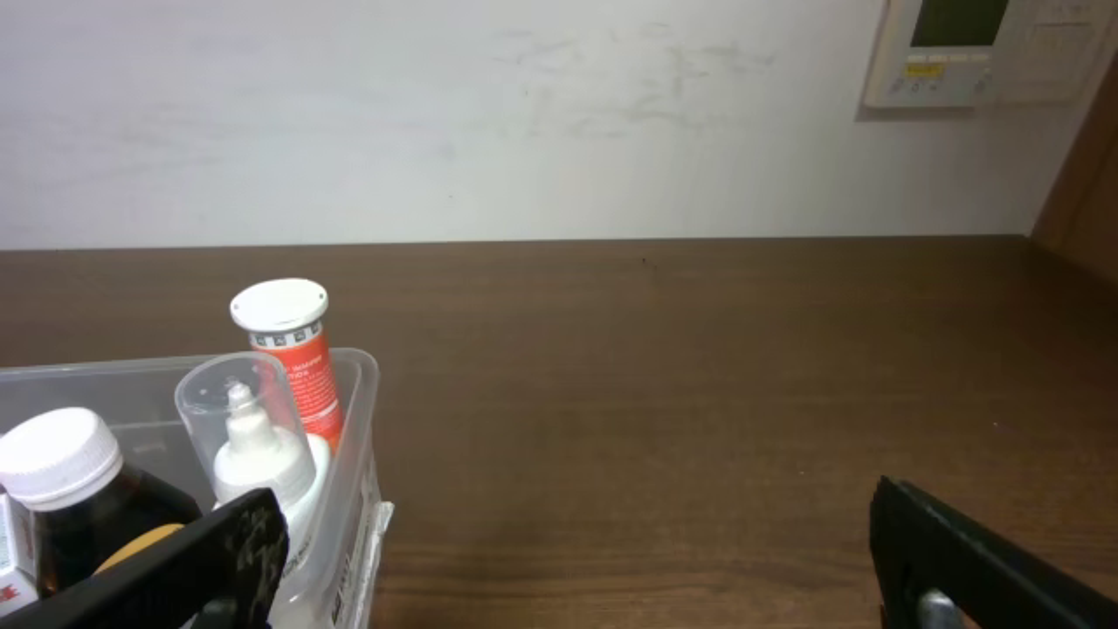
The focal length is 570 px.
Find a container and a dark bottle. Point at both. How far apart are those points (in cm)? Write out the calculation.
Container: at (324, 600), depth ≈ 18.0 cm
Dark bottle: at (98, 504), depth ≈ 19.7 cm
Offset in the image plane ≈ 9.0 cm
Depth offset = 19.7 - 18.0 = 1.7 cm
Straight-line distance = √(offset in the image plane² + depth offset²) = √(9.0² + 1.7²) = 9.2 cm
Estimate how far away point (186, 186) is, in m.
0.580
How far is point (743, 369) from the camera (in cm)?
41.9
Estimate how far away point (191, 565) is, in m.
0.069
